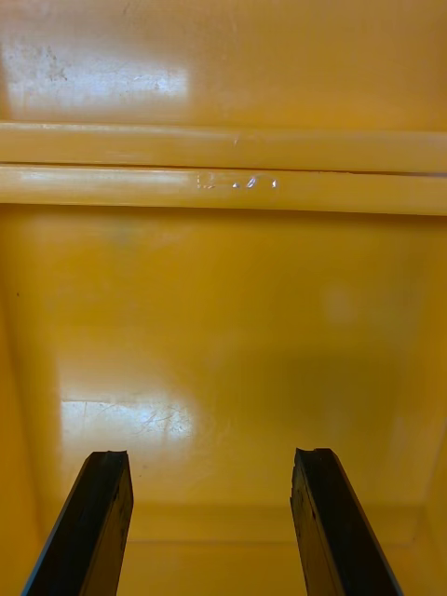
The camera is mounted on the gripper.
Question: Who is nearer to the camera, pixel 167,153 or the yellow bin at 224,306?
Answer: pixel 167,153

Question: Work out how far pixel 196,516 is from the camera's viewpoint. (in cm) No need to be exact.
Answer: 28 centimeters

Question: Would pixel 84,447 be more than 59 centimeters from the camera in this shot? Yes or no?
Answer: no

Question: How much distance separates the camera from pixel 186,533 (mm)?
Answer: 285 millimeters

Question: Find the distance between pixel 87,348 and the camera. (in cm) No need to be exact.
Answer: 24 centimeters

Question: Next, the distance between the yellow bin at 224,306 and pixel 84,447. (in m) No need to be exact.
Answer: 0.15 meters

